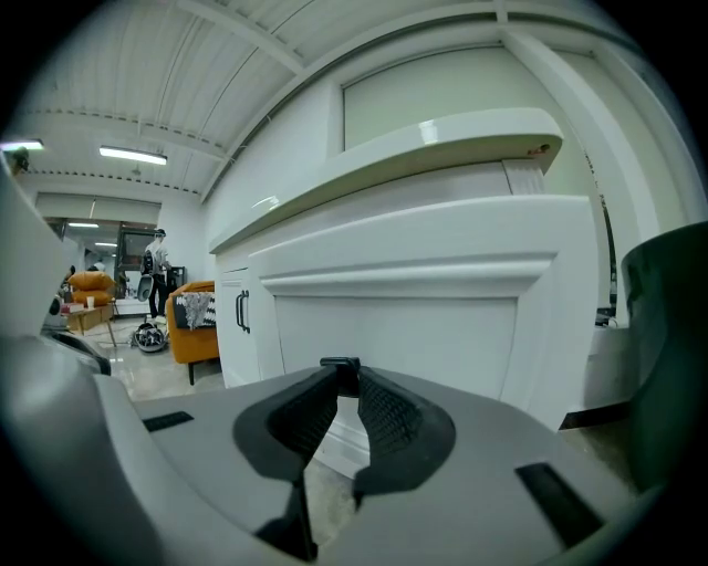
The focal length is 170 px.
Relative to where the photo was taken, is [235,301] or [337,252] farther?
[235,301]

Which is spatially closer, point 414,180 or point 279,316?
point 279,316

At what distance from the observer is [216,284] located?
0.61m

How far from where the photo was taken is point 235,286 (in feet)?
1.61

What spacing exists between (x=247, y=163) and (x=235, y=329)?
2303mm

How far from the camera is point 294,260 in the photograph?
13.6cm

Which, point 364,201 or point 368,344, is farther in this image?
point 364,201

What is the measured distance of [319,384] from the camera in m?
0.09

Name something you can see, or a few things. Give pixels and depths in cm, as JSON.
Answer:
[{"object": "small black handle", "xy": [340, 367], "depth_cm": 11.1}]

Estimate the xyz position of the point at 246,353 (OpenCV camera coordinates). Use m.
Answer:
(-0.332, 0.218, 0.461)

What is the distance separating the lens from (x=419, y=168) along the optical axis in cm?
18.2

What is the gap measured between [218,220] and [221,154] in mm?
1132

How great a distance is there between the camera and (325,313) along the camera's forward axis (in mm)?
132

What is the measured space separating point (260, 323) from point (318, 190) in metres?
0.21

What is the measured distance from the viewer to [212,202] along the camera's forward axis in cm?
253.0

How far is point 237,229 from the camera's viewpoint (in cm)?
40.4

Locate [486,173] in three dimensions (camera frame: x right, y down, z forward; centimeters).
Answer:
(16.0, -13.3, 14.4)

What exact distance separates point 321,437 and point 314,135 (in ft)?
5.04
